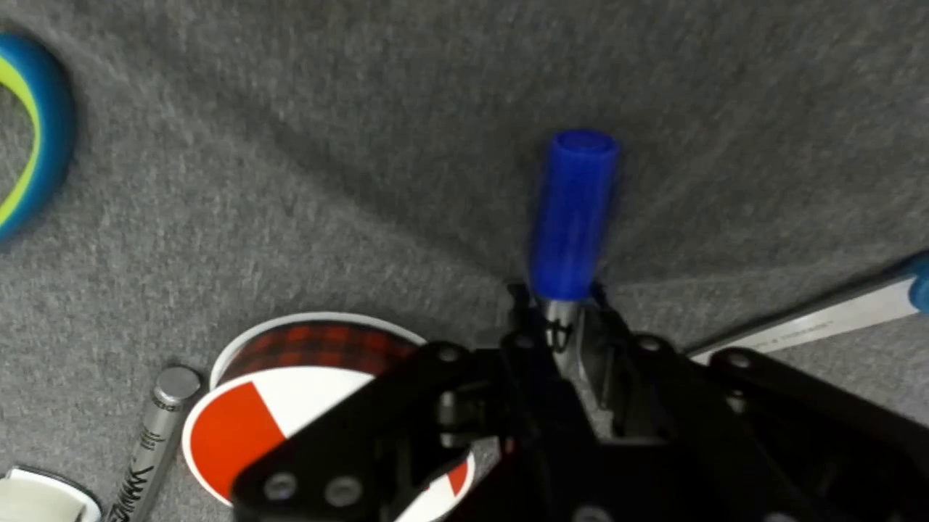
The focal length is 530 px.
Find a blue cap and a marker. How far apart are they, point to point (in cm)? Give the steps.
Blue cap: at (585, 149), depth ≈ 13.3 cm
Marker: at (176, 390), depth ≈ 18.9 cm
Difference in the image plane ≈ 15.2 cm
Depth difference = 18.9 - 13.3 = 5.6 cm
Straight-line distance = √(difference in the image plane² + depth difference²) = √(15.2² + 5.6²) = 16.2 cm
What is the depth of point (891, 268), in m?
0.164
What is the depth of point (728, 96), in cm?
13.3
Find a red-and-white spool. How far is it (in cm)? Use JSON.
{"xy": [308, 356], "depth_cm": 16.5}
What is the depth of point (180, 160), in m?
0.146
